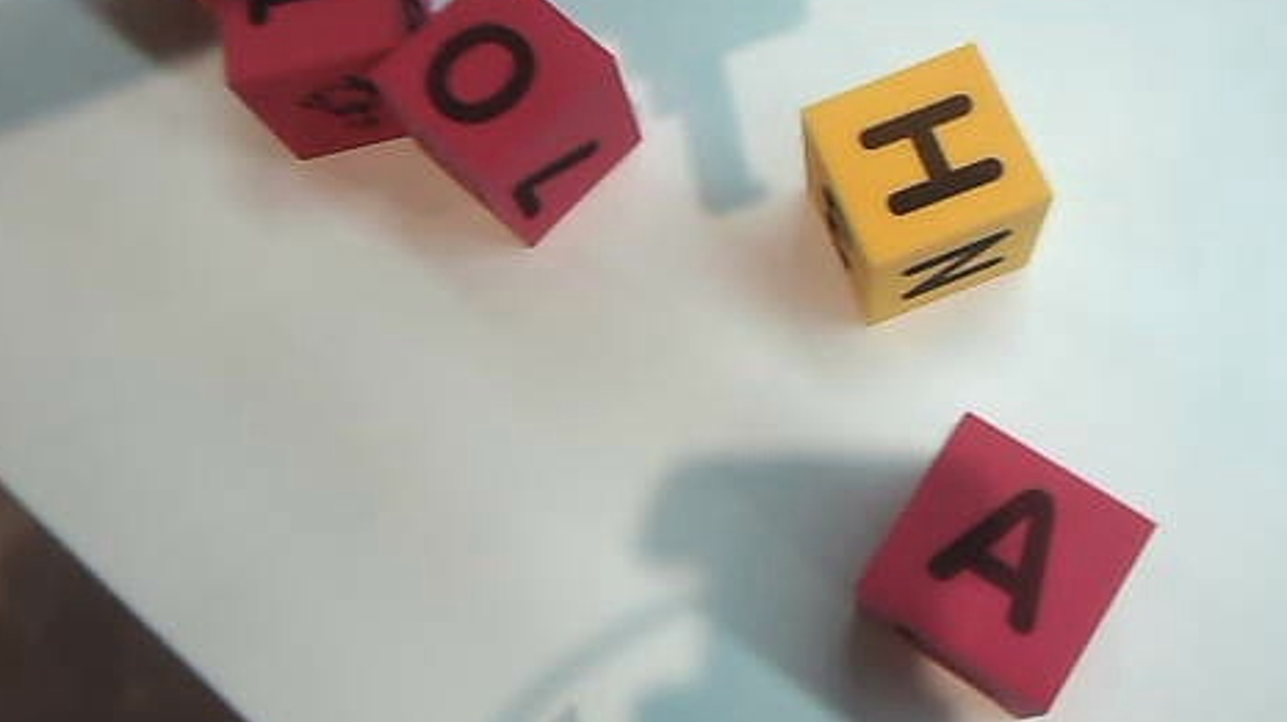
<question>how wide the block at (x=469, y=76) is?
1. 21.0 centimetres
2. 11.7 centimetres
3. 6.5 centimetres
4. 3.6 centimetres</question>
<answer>3</answer>
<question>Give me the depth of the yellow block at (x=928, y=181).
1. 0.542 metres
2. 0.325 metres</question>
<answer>2</answer>
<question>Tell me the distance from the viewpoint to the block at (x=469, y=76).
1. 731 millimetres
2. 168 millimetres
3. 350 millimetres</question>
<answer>3</answer>
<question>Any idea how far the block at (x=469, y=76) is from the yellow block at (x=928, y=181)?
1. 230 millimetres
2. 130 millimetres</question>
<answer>2</answer>
